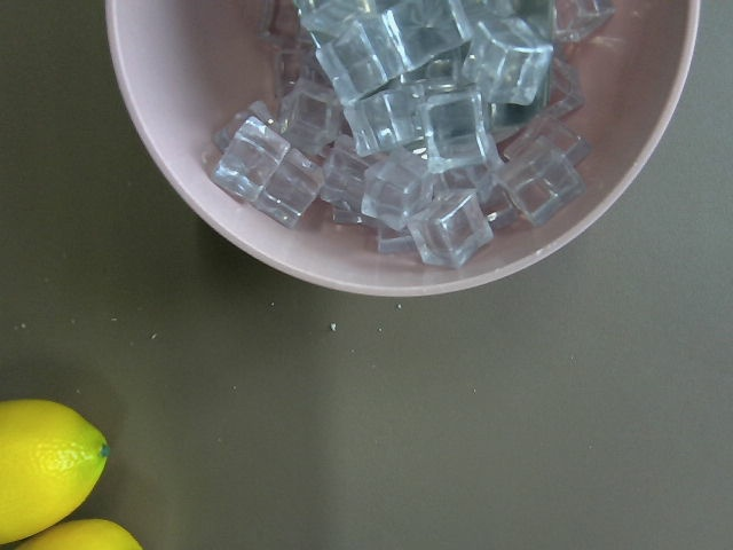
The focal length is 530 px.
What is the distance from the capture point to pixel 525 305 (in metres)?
0.286

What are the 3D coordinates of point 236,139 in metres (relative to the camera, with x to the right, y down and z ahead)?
(-0.052, -0.053, 0.210)

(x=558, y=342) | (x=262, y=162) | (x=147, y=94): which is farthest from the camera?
(x=558, y=342)

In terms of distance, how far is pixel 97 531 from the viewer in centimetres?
27.9

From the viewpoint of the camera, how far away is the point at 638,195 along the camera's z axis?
279 mm

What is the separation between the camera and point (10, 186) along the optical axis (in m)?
0.288

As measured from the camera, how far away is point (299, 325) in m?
0.291

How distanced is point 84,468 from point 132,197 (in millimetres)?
140

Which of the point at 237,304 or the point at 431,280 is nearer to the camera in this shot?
the point at 431,280

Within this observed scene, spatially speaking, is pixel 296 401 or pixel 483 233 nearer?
pixel 483 233

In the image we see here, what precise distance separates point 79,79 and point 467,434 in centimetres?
28.5

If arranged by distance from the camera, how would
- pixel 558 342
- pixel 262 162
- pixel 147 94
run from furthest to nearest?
pixel 558 342, pixel 262 162, pixel 147 94

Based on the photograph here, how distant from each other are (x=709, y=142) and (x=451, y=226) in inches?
6.69

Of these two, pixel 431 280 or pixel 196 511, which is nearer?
pixel 431 280

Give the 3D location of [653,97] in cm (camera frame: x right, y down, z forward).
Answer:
(10.1, -6.2, 18.6)

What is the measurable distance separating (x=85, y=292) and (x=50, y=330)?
0.098 feet

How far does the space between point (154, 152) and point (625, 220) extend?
232 mm

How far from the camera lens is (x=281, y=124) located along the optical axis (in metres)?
0.230

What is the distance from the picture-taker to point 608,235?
0.922 feet

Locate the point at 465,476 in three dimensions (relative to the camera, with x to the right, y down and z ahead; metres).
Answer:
(0.055, 0.114, 0.296)

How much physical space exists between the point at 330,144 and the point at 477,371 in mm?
147

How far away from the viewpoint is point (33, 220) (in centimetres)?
28.9

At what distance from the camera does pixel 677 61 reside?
0.179 m
